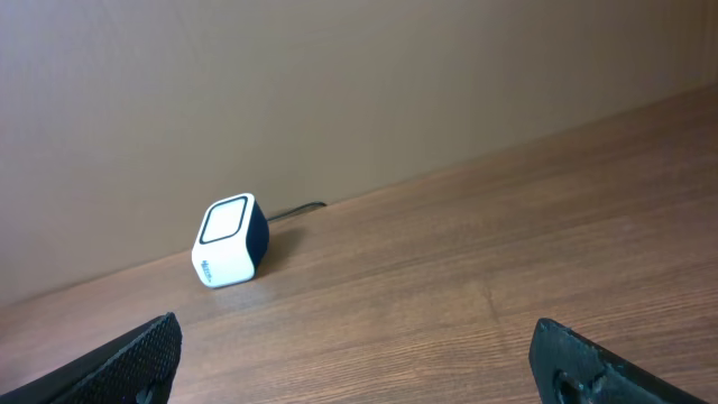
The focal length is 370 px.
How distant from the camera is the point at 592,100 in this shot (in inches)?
21.97

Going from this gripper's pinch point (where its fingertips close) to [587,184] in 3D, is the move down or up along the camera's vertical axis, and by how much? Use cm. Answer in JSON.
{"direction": "up", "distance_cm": 5.4}

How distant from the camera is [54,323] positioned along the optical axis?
0.613 metres

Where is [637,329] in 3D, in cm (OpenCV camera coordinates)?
(20.2, 9.2, 25.8)

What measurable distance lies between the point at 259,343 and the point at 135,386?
33.5cm

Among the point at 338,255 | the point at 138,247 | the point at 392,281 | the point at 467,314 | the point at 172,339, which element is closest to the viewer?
the point at 172,339

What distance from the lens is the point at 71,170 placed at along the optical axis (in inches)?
24.55

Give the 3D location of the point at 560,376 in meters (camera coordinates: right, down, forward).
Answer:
(0.046, 0.040, 0.081)

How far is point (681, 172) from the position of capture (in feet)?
1.272

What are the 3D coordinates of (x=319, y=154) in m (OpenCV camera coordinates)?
(-0.061, -0.077, 0.605)

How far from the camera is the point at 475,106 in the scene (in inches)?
22.25

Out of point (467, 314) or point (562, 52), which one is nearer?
point (467, 314)

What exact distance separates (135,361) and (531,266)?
34.8cm

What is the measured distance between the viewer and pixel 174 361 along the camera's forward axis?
0.303 ft

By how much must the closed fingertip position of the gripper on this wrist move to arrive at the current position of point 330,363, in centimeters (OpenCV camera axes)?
(-2.3, 11.3, 23.5)

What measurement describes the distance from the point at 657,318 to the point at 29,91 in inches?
32.62

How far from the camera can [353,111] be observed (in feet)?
1.875

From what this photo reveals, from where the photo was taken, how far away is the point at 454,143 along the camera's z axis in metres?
0.592

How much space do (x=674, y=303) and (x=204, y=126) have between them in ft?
1.995

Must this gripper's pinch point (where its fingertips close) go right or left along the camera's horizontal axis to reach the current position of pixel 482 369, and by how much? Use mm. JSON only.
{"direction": "right", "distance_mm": 96}

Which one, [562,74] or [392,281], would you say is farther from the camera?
[562,74]

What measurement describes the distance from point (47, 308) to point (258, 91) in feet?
1.925

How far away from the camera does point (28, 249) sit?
0.701 m

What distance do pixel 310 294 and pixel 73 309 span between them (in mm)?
499

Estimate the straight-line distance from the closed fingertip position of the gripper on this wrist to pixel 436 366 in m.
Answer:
0.228

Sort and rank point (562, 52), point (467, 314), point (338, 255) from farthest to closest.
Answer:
point (562, 52), point (338, 255), point (467, 314)

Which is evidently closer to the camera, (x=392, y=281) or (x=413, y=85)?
(x=392, y=281)
